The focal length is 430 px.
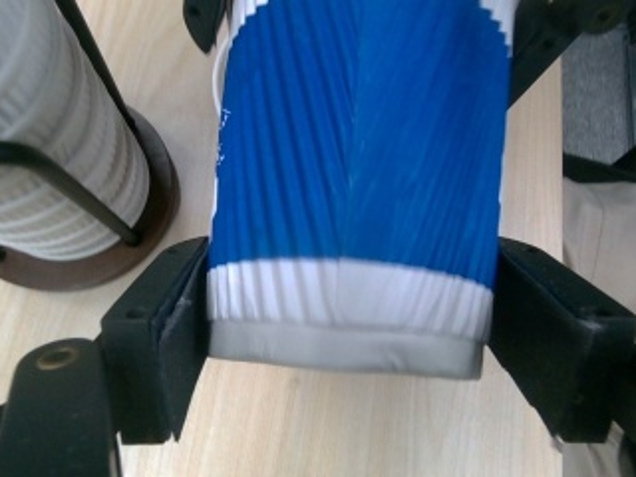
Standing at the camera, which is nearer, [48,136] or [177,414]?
[177,414]

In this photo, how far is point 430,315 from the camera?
2.78 inches

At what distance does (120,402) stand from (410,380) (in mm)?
189

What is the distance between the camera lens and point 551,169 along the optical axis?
280 millimetres

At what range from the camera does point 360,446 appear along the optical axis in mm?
219

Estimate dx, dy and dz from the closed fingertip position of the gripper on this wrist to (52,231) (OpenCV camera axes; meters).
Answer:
(-0.111, -0.010, 0.052)

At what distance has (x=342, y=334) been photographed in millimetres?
69

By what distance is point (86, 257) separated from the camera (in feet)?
0.682

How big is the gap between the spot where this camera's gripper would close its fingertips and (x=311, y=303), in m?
0.046

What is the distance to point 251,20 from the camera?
2.89 inches

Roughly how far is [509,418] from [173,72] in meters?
0.273

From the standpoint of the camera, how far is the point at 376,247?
2.68 inches

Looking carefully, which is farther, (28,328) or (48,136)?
(28,328)

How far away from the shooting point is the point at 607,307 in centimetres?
6.7

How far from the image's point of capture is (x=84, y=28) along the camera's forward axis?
15.9cm

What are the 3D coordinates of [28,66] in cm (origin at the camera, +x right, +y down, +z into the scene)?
(-7.4, -4.4, 10.7)

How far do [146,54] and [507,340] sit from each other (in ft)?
0.834

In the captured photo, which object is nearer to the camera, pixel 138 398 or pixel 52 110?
pixel 138 398

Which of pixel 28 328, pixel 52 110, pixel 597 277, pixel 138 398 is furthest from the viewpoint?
pixel 597 277

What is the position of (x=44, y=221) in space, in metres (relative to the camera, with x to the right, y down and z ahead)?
(-0.101, -0.006, 0.155)

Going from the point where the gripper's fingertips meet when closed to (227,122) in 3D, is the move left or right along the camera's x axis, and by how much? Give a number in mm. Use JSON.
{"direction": "left", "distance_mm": 23}

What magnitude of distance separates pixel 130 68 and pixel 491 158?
0.787 feet

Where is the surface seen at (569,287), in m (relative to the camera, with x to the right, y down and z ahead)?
(0.043, 0.008, 0.074)

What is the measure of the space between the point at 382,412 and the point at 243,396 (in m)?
0.072

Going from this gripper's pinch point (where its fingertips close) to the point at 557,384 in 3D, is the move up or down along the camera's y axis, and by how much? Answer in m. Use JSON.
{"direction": "down", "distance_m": 0.017}

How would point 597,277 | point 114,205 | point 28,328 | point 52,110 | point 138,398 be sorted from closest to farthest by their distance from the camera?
point 138,398
point 52,110
point 114,205
point 28,328
point 597,277

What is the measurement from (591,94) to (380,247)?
1294 mm
